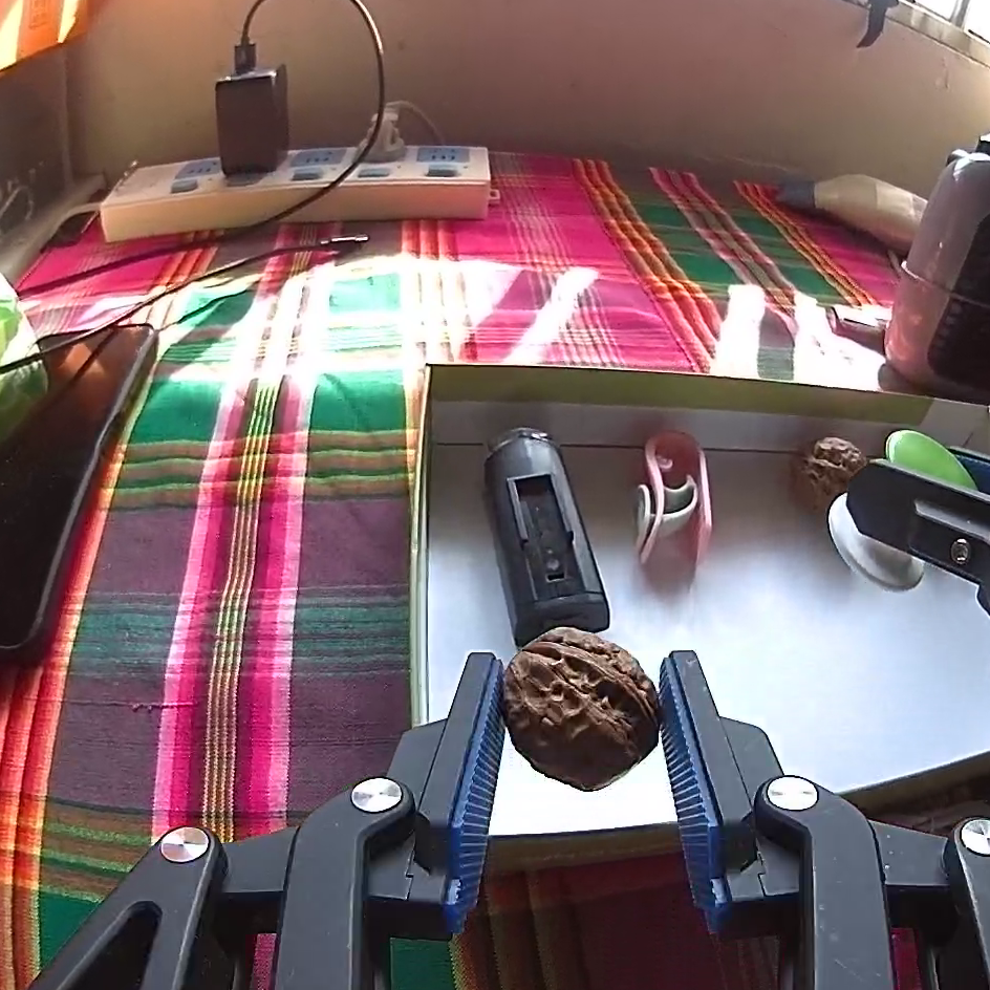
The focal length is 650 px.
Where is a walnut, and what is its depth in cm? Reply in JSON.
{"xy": [583, 709], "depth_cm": 10.3}
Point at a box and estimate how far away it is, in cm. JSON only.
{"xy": [875, 690], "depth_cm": 18.3}
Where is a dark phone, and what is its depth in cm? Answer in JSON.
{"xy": [59, 439], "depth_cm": 18.4}
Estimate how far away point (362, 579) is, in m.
0.183
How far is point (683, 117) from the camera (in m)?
0.476
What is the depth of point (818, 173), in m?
0.526
